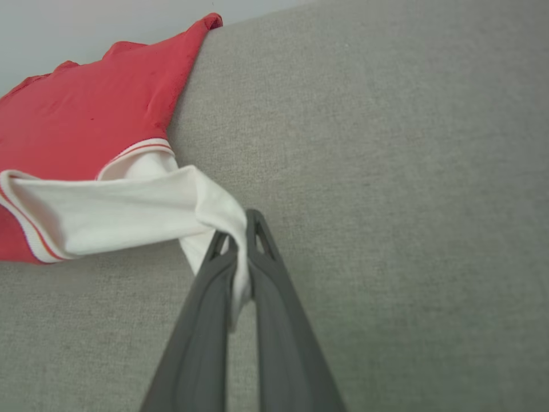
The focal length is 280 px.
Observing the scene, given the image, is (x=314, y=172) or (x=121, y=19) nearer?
(x=314, y=172)

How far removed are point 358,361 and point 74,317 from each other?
16.1 cm

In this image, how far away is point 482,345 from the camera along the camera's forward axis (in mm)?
127

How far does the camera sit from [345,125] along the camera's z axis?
7.61 inches

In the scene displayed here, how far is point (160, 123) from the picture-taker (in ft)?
0.713

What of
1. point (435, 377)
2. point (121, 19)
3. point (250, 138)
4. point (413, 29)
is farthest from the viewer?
point (121, 19)

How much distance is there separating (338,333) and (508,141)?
147mm

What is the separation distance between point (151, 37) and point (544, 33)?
1.692ft

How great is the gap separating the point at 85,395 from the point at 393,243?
7.20 inches

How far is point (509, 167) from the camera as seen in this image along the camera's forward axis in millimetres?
163

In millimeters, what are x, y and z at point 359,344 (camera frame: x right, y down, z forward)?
(39, 63, 132)

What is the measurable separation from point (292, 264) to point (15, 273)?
0.198 metres

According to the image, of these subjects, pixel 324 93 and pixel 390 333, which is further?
pixel 324 93

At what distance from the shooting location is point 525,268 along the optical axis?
13.8 centimetres

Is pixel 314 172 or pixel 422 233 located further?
pixel 314 172

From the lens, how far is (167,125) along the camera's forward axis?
0.223 m

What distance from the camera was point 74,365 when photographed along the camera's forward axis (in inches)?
5.63

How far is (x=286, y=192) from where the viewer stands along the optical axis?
173 mm

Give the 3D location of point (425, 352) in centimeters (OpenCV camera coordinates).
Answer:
(6.6, 6.4, 12.8)

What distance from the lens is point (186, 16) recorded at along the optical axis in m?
0.446

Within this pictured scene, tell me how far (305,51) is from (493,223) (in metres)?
0.193

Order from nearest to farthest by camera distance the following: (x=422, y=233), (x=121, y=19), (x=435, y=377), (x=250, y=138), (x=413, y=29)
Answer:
(x=435, y=377), (x=422, y=233), (x=250, y=138), (x=413, y=29), (x=121, y=19)

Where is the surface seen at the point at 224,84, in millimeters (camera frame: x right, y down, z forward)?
(-44, -107, 241)
